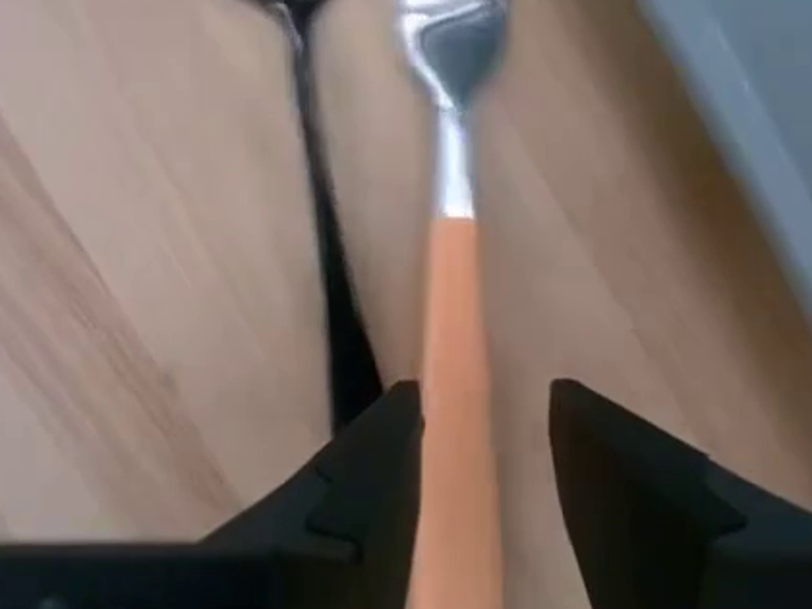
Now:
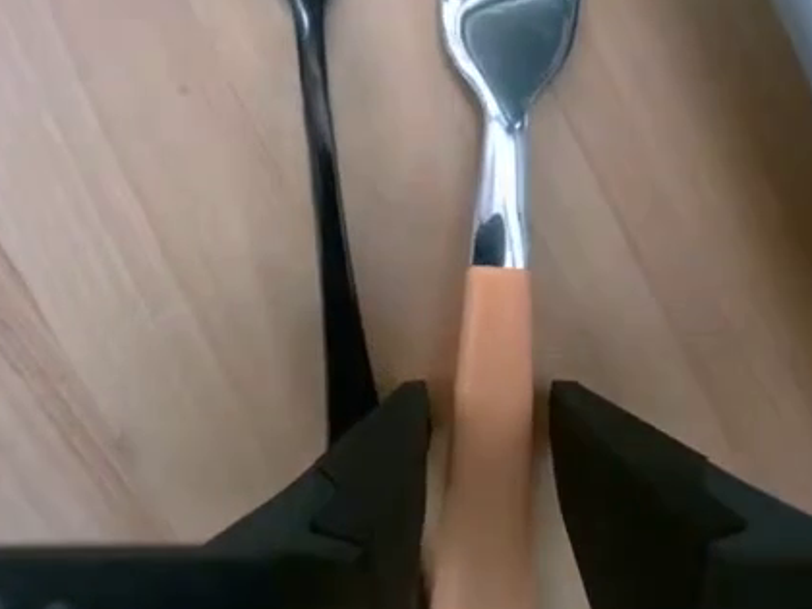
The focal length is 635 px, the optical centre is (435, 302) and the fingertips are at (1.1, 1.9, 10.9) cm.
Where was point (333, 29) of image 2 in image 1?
[318, 49]
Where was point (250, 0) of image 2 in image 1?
[255, 29]
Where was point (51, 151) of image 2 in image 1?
[105, 152]
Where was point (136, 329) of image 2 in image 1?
[176, 288]
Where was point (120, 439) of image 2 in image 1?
[166, 376]
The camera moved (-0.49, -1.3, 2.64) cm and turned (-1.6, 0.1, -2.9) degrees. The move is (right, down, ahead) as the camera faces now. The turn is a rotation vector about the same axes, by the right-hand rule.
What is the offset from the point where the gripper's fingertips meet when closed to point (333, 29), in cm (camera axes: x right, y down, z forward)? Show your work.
Same point in image 1: (318, 49)
Lens distortion: small
Corrected for the turn = (318, 49) rotated by (1.6, -0.1, 2.9) degrees = (329, 22)
Parallax in y = 22 - 29 = -7 px, too small to triangulate
Depth: about 9.5 cm
Right of the camera = (x - centre x) * depth / focal length = (333 - 435) * 9.5 / 635 = -1.5 cm
Down from the camera = (y - centre y) * depth / focal length = (29 - 302) * 9.5 / 635 = -4.1 cm
Offset = (right, down, depth) - fingertips = (-1.5, -4.1, 9.5) - (1.1, 1.9, 10.9) = (-2.6, -6.0, -1.4) cm
Between the fingers? no
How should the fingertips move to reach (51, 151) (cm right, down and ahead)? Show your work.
Same point in image 1: (105, 152)
Lens distortion: small
Corrected for the turn = (105, 152) rotated by (1.6, -0.1, 2.9) degrees = (110, 116)
Parallax in x = 110 - 51 = 59 px
Pixels from centre = 110 - 435 = -325 px
Depth = (focal length * move right - pixels from centre * move ahead) / parallax = (635 * (-0.49) - (-325) * 2.64) / 59 = (-311.15 - (-858)) / 59 = 546.85 / 59 = 9.3 cm
Right of the camera = (x - centre x) * depth / focal length = (51 - 435) * 9.3 / 635 = -5.6 cm
Down from the camera = (y - centre y) * depth / focal length = (151 - 302) * 9.3 / 635 = -2.2 cm
Offset = (right, down, depth) - fingertips = (-5.6, -2.2, 9.3) - (1.1, 1.9, 10.9) = (-6.7, -4.1, -1.6) cm
Between the fingers? no
